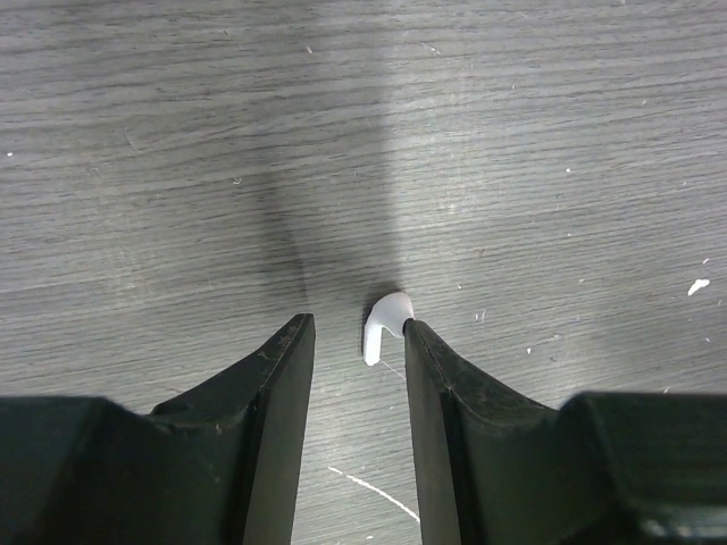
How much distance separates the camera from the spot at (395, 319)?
16.3 centimetres
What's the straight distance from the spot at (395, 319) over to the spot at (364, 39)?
9.2 centimetres
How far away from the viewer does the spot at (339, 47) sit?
12.2 centimetres
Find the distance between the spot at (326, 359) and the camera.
17.0 centimetres
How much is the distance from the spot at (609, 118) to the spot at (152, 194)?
14.9 centimetres
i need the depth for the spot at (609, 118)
15.0 centimetres
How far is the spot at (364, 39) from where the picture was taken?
12.3 centimetres
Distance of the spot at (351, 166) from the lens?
13.8 centimetres
